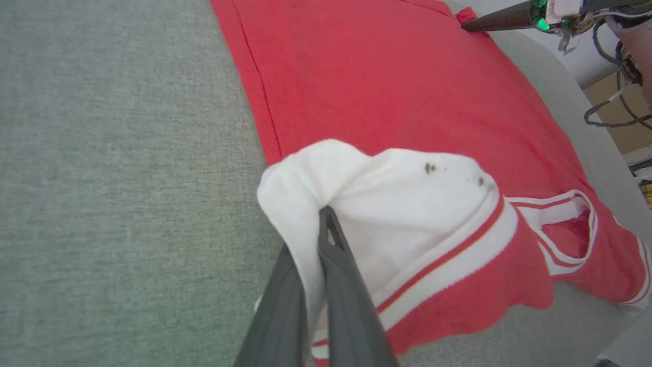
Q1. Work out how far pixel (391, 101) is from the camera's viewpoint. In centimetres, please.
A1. 17.8 centimetres

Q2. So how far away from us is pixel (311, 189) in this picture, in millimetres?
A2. 93 millimetres

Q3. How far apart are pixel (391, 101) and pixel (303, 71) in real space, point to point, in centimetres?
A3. 6.7 centimetres

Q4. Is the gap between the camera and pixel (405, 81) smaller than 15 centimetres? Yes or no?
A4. no

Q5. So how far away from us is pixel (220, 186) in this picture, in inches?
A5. 4.5 inches

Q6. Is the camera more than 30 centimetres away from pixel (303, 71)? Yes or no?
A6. no

